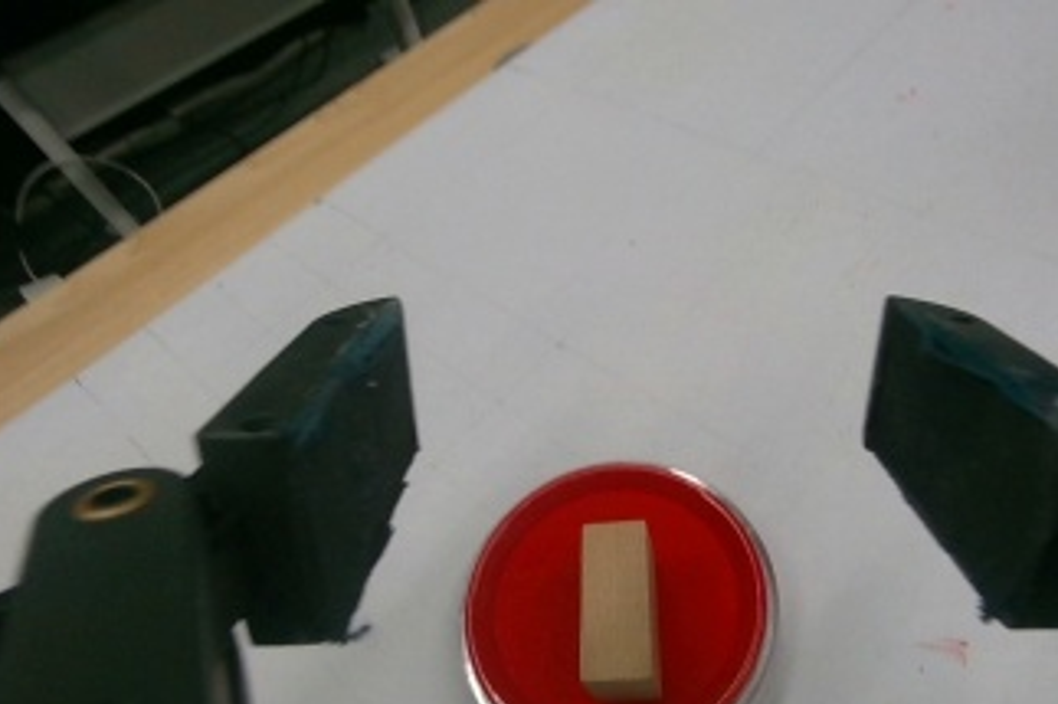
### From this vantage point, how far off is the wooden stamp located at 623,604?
I'd say 15.4 centimetres.

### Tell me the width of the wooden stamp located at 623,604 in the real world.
1.6 centimetres

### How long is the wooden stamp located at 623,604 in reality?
Looks like 3.9 centimetres.

